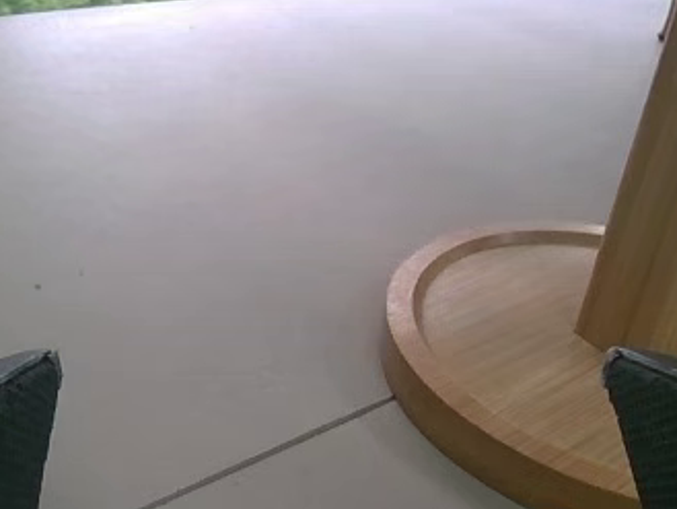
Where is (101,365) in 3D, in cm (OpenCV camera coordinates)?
(-6.4, 3.0, 21.3)

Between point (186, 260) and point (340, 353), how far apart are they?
0.232ft

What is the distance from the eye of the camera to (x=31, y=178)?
32.3 centimetres

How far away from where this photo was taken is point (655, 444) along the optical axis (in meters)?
0.094

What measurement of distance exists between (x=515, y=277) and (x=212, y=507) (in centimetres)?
13.6

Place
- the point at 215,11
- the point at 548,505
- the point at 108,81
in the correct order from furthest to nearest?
the point at 215,11 → the point at 108,81 → the point at 548,505

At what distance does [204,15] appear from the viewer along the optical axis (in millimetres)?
624

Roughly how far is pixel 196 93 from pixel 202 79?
28mm

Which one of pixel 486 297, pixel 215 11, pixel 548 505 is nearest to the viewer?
pixel 548 505

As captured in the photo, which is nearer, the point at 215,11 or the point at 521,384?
the point at 521,384

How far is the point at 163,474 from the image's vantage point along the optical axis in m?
0.180

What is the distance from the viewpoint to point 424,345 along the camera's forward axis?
0.714 ft

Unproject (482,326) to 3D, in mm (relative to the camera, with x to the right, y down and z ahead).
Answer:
(41, 21, 238)

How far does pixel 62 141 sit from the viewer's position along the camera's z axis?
364mm

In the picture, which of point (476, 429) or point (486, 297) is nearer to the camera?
point (476, 429)

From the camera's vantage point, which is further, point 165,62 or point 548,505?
point 165,62

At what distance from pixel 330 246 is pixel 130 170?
103mm

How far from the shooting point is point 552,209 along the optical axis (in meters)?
0.338

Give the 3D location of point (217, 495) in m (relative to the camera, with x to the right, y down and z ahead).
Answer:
(-0.027, 0.054, 0.176)

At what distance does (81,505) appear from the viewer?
0.550 ft

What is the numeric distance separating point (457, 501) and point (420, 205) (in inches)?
6.61

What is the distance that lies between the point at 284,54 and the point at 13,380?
46.9 cm

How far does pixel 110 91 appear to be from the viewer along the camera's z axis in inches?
17.16
